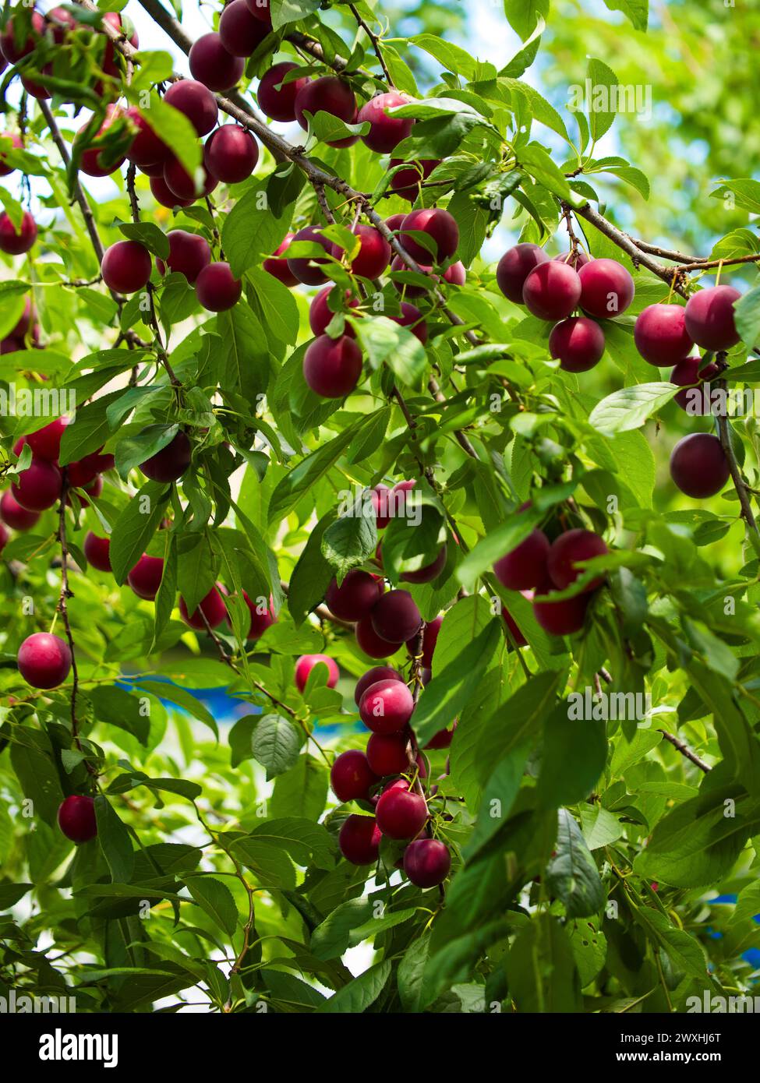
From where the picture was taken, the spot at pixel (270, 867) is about 94.4 cm away.
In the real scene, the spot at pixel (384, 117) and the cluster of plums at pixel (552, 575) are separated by 32.5 cm, point to point.
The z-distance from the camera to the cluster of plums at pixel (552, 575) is 70.0 cm.
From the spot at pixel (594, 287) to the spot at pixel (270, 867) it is 39.4 cm.
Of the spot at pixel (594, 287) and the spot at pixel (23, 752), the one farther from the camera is the spot at pixel (23, 752).
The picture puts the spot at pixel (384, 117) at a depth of 88.5 cm.
